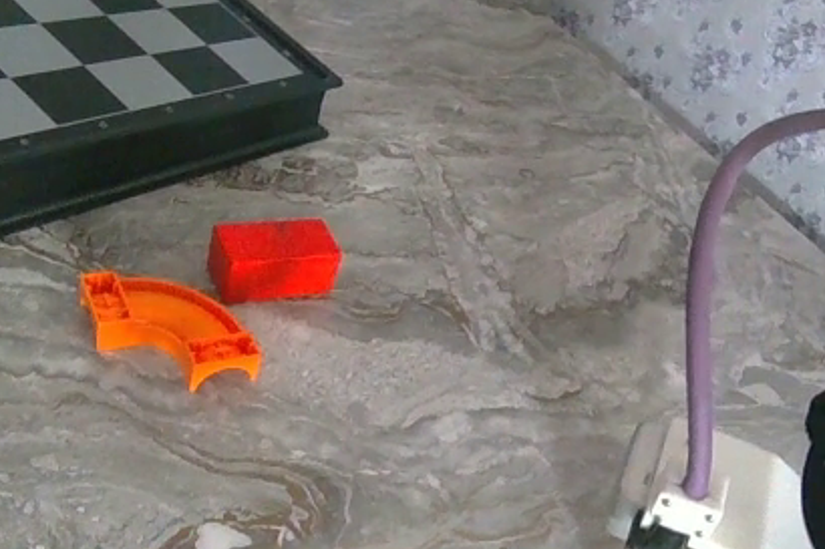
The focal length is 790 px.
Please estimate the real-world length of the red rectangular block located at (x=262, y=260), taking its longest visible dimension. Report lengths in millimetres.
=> Approx. 67 millimetres.
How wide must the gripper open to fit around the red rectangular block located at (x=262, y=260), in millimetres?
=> Approx. 39 millimetres.
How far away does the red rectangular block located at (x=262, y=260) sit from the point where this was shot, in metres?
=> Approx. 0.393 metres.
